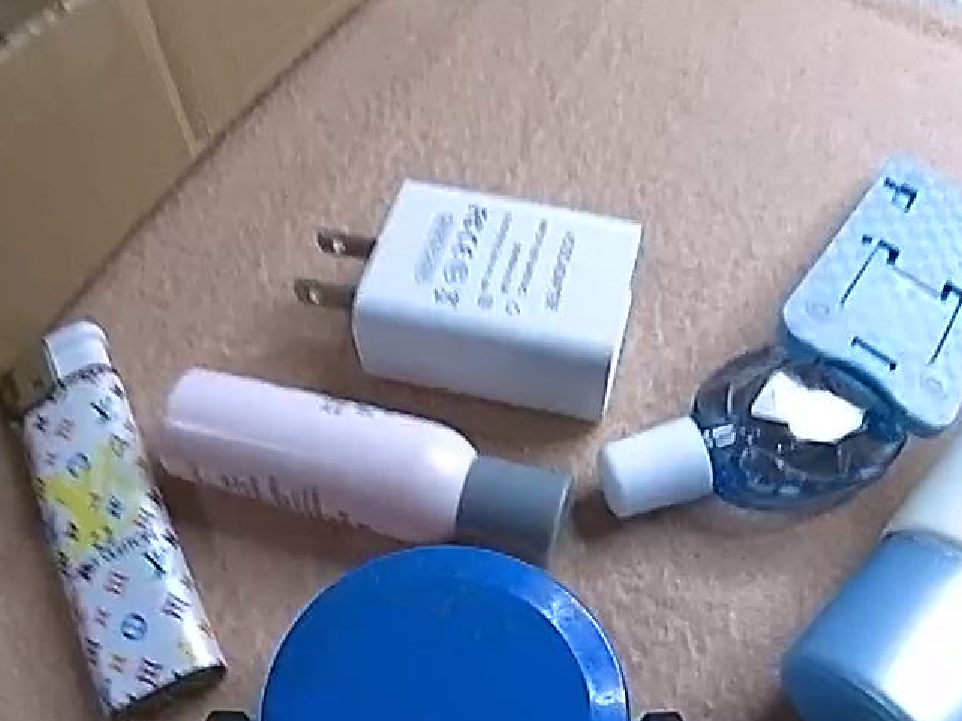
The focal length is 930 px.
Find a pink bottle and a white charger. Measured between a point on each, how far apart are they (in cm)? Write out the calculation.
Pink bottle: at (306, 451), depth ≈ 15.4 cm
White charger: at (490, 296), depth ≈ 15.8 cm
Offset in the image plane ≈ 4.1 cm
Depth offset = 15.8 - 15.4 = 0.4 cm
Distance = √(offset in the image plane² + depth offset²) = √(4.1² + 0.4²) = 4.1 cm
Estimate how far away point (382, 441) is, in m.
0.15
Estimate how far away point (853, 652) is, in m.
0.12
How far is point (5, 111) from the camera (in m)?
0.14
